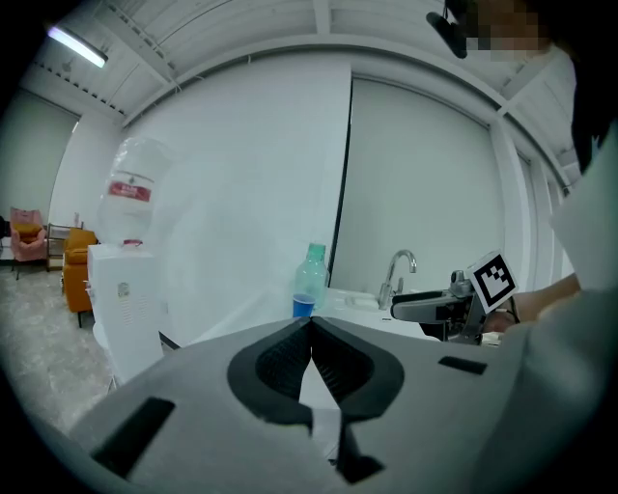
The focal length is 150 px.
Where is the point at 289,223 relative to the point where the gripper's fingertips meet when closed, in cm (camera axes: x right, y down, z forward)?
(-8.9, -14.4, 46.1)

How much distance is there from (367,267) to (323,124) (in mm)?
824

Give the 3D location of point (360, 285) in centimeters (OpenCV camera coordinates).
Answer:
(27.9, 21.4, 75.8)

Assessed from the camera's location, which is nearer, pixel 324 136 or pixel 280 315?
pixel 280 315

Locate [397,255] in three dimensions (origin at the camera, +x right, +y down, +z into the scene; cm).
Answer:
(34.9, 3.7, 52.9)

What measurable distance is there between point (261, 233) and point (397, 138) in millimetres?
1078

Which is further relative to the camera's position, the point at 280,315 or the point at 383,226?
the point at 383,226

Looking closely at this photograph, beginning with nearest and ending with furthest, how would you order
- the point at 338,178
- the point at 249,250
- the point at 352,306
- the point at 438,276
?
the point at 249,250, the point at 352,306, the point at 338,178, the point at 438,276

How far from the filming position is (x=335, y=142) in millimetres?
658

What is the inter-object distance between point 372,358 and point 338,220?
77.0 cm

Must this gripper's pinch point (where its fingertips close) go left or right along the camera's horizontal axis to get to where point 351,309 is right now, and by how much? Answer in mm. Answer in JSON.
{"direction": "right", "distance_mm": 152}

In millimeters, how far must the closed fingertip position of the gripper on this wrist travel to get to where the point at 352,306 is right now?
489

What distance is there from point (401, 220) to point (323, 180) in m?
0.50

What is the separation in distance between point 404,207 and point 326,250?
0.55 meters

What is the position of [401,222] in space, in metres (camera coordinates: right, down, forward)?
(0.526, -0.136, 0.753)

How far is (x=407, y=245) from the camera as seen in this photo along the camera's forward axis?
74.5 cm

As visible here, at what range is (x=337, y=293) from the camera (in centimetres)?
62.4

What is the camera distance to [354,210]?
78.2 centimetres

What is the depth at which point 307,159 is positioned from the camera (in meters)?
0.61

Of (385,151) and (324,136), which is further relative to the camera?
(385,151)

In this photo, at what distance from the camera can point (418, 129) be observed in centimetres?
75.8

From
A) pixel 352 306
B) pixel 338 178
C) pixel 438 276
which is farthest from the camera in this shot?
pixel 438 276

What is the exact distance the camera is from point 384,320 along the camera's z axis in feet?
1.47

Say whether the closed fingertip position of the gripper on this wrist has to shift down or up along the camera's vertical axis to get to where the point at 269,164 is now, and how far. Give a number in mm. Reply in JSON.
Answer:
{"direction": "up", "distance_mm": 305}

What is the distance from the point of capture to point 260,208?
40.8 centimetres

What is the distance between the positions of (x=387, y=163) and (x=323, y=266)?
77.8cm

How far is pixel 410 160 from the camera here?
758mm
